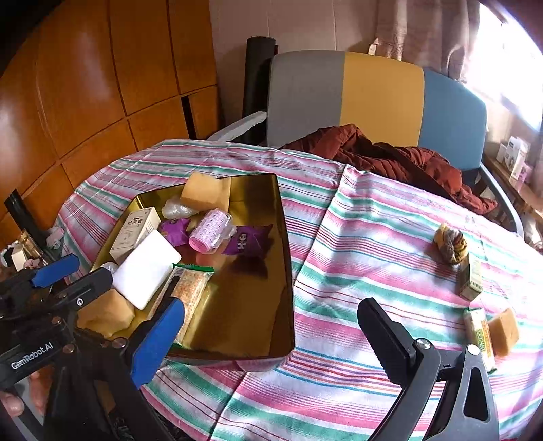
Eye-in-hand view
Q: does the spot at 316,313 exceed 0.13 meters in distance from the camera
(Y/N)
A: Y.
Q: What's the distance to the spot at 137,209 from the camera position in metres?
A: ~0.358 meters.
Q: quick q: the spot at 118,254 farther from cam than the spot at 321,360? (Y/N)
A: Y.
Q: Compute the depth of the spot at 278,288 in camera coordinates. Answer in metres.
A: ~0.261 meters.
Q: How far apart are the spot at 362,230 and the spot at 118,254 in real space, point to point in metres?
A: ~0.385 meters.
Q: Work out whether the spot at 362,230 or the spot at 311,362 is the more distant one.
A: The spot at 362,230.
